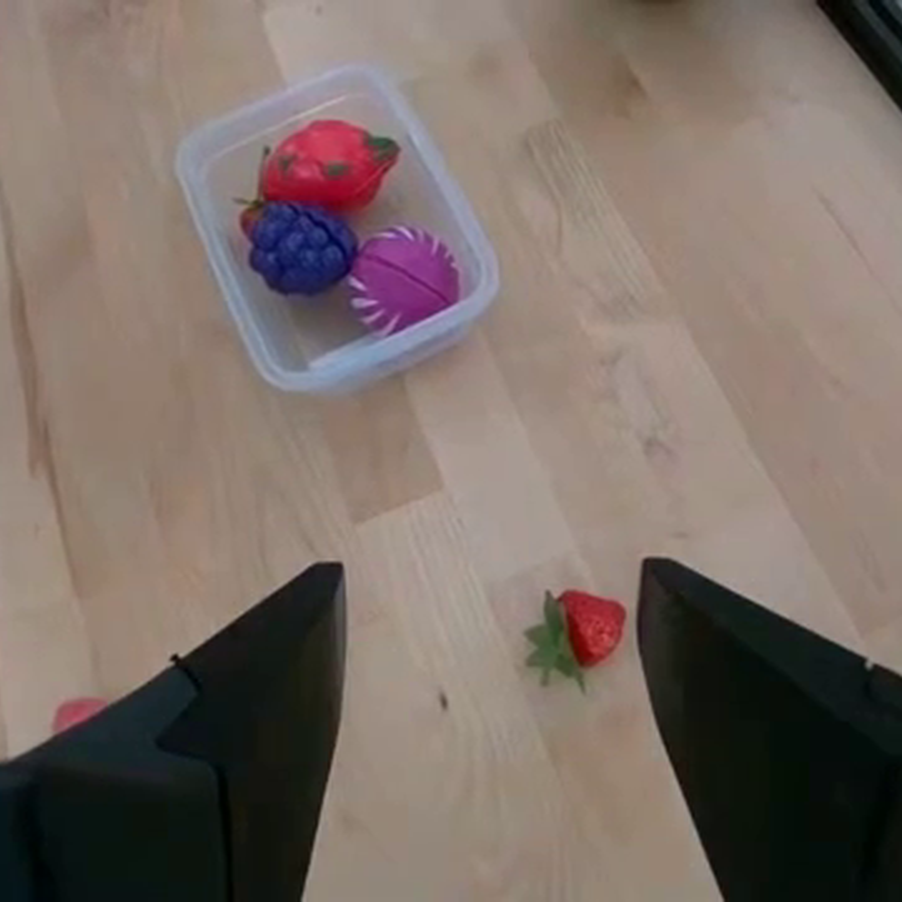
**If a text caption were centered exactly between the magenta ball and the strawberry at <577, 635>, on which side of the caption would the magenta ball be: right or left?**
left

**If a cloth is pulled across the picture starting from the right edge, which gets covered first: the strawberry at <577, 635> or the magenta ball?**
the strawberry

